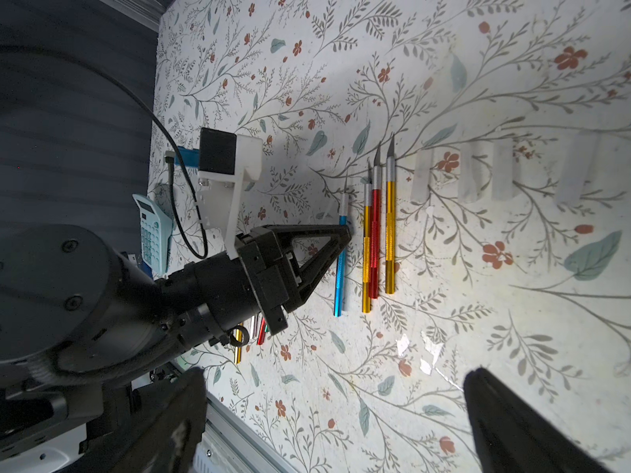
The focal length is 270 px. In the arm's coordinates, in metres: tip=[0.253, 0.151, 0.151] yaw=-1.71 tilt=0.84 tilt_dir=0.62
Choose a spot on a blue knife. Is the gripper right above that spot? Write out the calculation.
Blue knife: pixel (341, 266)
Where the gripper would land: (451, 319)
Gap right in the image ≈ -0.102 m
Gap up in the image ≈ 0.036 m
Image right, in the arm's axes = (cos(yaw), sin(yaw)) = (cos(-1.71), sin(-1.71)) = (-0.139, -0.990)
Image up, in the arm's axes = (-sin(yaw), cos(yaw)) = (0.990, -0.139)
Move = gap right × image right + gap up × image up = -0.102 × (-0.139, -0.990) + 0.036 × (0.990, -0.139) = (0.050, 0.096) m
Goal = tip + move = (0.253, 0.151) + (0.050, 0.096) = (0.303, 0.247) m
Length of the move = √(0.050² + 0.096²) = 0.108 m
Lined up (within 0.02 m)? 0.108 ≥ 0.02, so no
